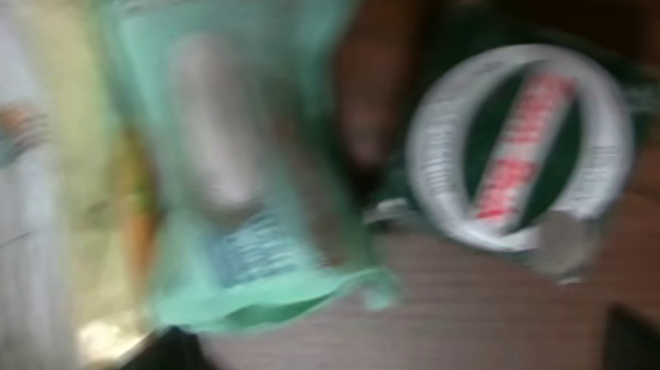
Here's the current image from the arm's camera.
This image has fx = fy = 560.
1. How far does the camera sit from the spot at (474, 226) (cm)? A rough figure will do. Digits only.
15
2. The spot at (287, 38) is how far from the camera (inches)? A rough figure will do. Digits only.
5
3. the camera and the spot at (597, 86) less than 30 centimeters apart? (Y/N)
Y
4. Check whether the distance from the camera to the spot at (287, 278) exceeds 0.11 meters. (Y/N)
Y
